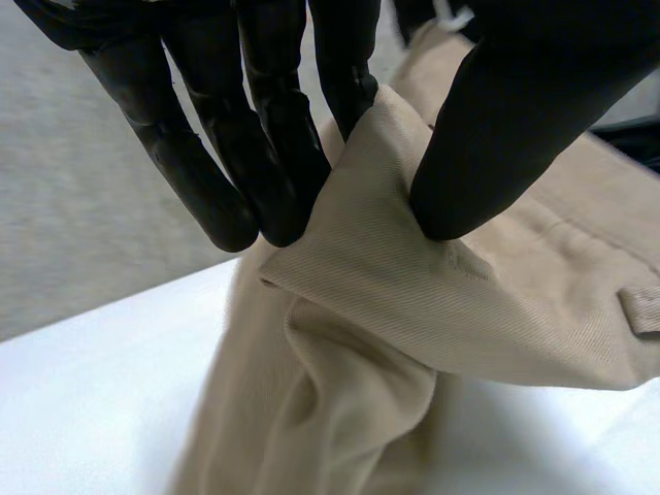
Question: Along the viewing direction, how far away is point (119, 122) (m)? Answer in JSON.
Answer: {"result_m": 0.532}

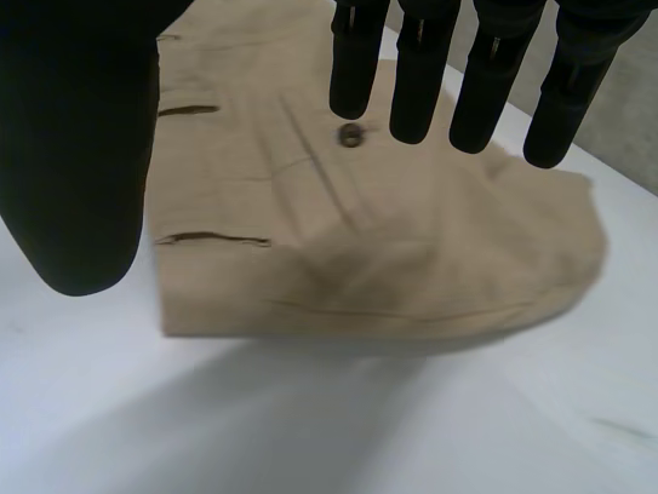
Question: Along the viewing direction, how far away is point (636, 86) (m)? Answer in JSON.
Answer: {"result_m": 0.621}

